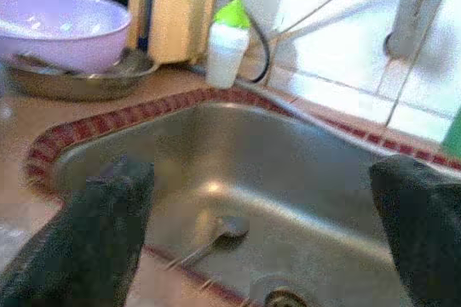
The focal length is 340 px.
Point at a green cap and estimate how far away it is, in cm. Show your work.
Location: (233, 16)
Endpoints: (218, 22), (244, 12)
Size in pixels = √((244 − 218)² + (22 − 12)²) = 28 px
Actual size ≈ 3.7 cm
Distance = focal length × actual size / size in pixels = 340 × 3.7 / 28 = 44.9 cm
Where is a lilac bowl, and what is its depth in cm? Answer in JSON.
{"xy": [81, 29], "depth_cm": 36.6}
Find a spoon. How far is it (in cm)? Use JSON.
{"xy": [231, 227], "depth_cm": 45.5}
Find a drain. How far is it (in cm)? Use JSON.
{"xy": [282, 302], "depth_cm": 37.0}
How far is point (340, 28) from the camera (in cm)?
48.7
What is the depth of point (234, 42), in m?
0.442
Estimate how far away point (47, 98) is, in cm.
30.5
